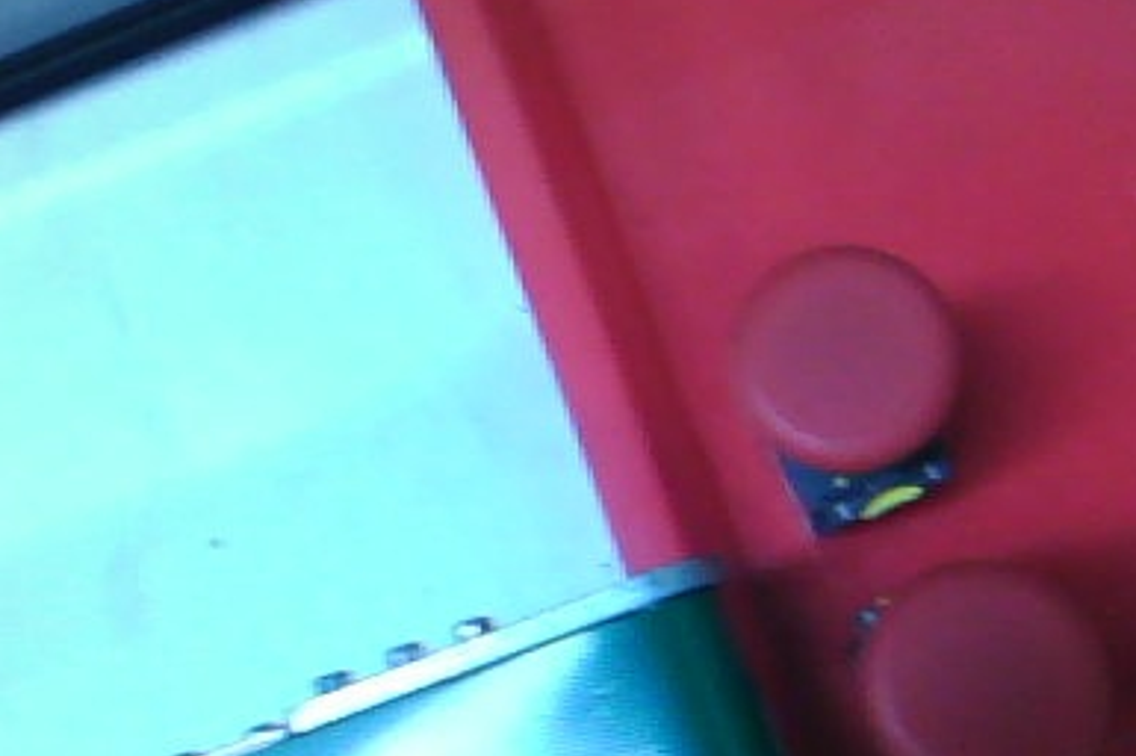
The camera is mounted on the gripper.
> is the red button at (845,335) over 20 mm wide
Yes.
